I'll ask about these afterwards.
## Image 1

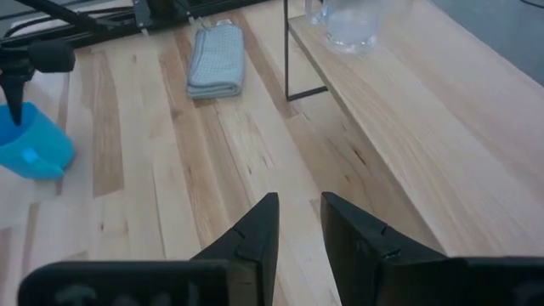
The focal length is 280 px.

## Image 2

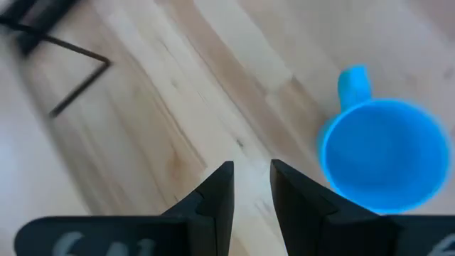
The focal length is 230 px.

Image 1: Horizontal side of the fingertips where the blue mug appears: left
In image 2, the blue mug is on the right.
